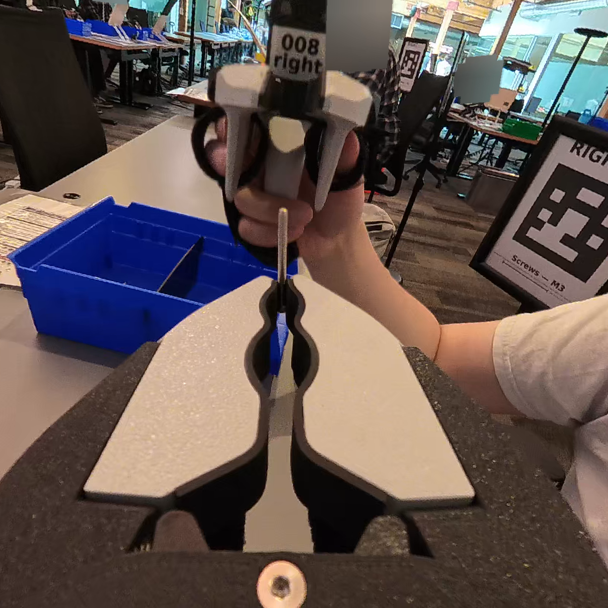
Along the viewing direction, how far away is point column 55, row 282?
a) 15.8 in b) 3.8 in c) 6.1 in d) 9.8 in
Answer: a) 15.8 in
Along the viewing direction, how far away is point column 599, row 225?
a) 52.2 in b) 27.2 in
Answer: b) 27.2 in
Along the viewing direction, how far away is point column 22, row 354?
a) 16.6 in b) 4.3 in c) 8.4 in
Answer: a) 16.6 in
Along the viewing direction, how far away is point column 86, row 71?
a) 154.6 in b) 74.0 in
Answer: a) 154.6 in
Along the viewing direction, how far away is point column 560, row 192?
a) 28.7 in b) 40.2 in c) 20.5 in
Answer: a) 28.7 in
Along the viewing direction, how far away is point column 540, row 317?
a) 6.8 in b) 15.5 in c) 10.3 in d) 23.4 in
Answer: b) 15.5 in
